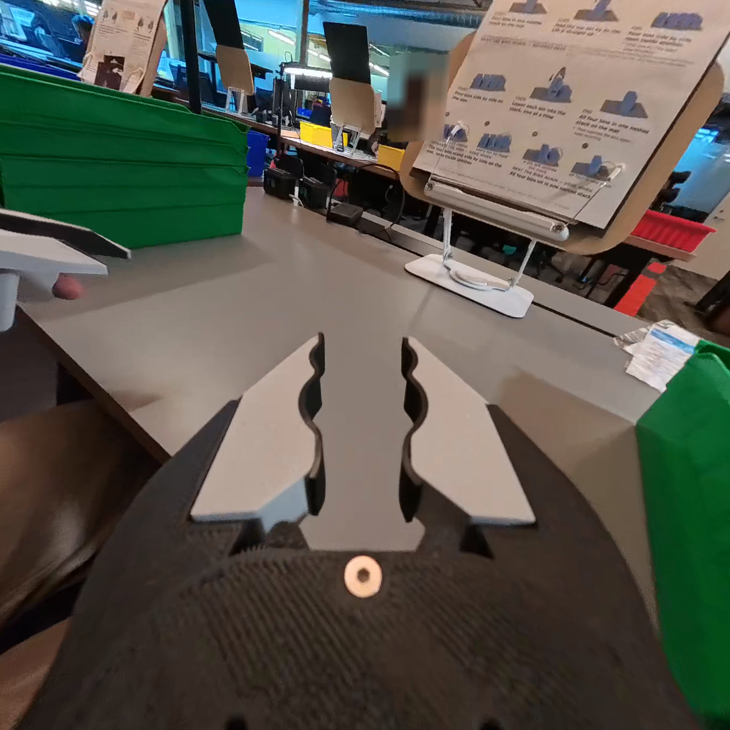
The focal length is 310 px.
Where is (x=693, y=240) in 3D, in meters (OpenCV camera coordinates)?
(1.442, -0.549, 1.345)

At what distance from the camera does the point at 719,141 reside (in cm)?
487.9

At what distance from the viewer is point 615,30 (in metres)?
0.380

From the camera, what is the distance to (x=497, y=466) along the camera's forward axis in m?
0.073

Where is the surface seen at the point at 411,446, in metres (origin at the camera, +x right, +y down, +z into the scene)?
(0.012, 0.021, 0.079)

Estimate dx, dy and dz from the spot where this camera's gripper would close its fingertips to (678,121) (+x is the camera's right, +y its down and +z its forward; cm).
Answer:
(36.2, -26.7, 20.2)

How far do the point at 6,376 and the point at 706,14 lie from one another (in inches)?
49.27

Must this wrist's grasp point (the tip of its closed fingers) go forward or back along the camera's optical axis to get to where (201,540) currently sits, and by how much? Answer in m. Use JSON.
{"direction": "back", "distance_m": 0.094}

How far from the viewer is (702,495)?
0.644 feet

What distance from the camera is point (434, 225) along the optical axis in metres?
2.180

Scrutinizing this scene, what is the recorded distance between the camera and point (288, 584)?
0.049 m

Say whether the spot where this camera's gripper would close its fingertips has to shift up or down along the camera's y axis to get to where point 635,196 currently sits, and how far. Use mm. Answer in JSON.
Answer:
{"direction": "up", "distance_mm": 192}

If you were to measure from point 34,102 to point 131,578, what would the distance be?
42.9cm

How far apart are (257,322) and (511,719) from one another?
0.341 meters

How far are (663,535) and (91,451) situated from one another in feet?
1.744

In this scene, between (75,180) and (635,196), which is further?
(635,196)

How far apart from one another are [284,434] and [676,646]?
0.806ft

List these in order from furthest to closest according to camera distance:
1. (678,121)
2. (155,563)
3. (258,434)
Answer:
1. (678,121)
2. (258,434)
3. (155,563)

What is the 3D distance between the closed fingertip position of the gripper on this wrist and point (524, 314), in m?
0.449

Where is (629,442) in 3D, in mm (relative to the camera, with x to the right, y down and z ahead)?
(266, 78, 309)

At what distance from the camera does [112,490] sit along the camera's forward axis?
34.2cm

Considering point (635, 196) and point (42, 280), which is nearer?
point (42, 280)

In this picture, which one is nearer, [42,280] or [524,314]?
[42,280]

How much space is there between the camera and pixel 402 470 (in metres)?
0.079

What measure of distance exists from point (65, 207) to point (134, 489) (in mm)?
319

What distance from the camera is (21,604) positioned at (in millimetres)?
268

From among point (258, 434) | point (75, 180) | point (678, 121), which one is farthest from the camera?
point (678, 121)
